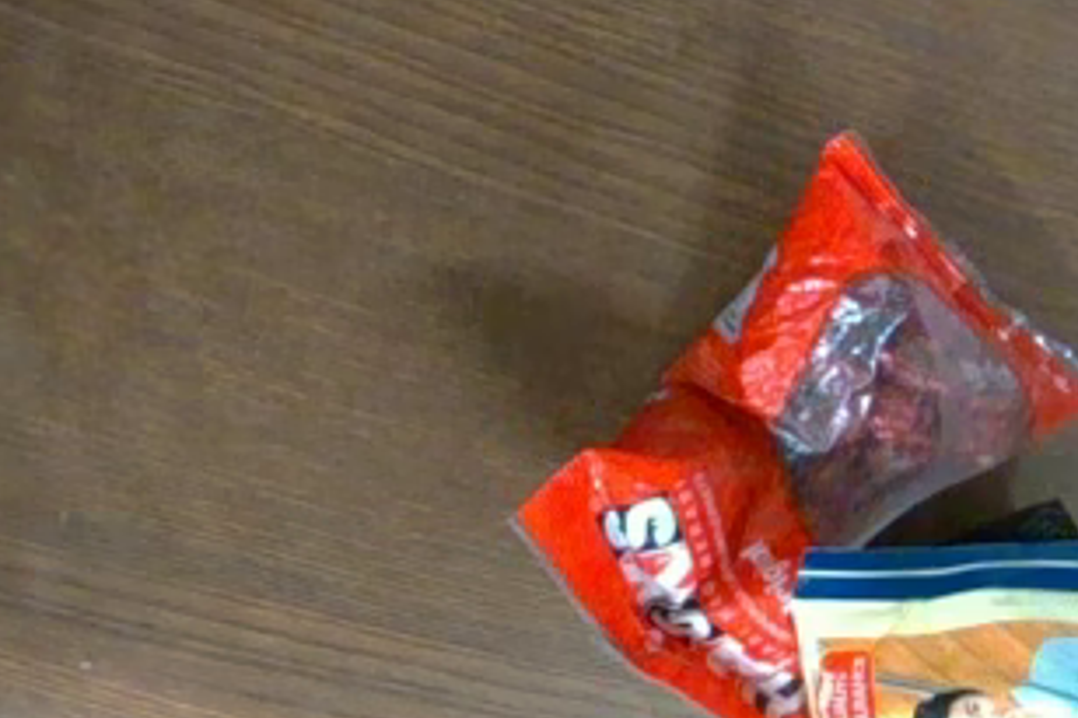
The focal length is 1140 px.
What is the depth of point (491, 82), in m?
0.328
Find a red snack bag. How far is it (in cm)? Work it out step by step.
Pixel: (869, 383)
Edges: (636, 663), (968, 269)
Apparent span = √((968 - 636)² + (663 - 269)²) = 515 px
Real span ≈ 13.9 cm
Depth = focal length × real span / apparent span = 1140 × 13.9 / 515 = 30.8 cm
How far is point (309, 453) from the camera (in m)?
0.343
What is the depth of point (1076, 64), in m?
0.330
